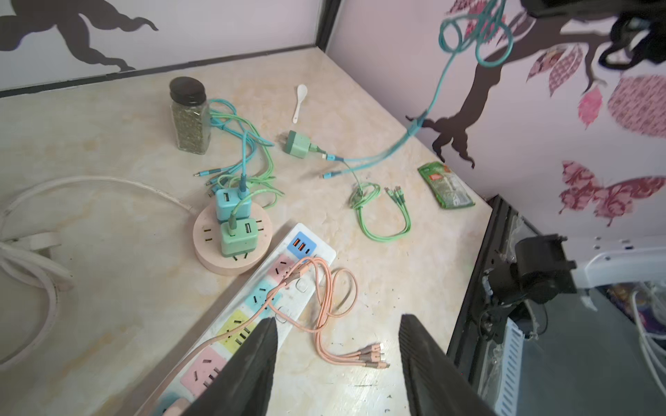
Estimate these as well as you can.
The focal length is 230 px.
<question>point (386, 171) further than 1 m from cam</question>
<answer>nope</answer>
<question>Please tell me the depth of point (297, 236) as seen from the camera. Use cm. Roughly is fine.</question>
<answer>Point (297, 236) sits about 35 cm away.</answer>
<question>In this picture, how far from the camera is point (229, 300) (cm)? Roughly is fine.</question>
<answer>The depth is 30 cm.</answer>
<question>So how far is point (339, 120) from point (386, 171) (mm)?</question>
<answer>Close to 171 mm.</answer>
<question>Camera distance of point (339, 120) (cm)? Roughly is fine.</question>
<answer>It's roughly 59 cm from the lens.</answer>
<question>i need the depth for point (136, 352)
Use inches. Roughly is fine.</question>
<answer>10 in or so.</answer>
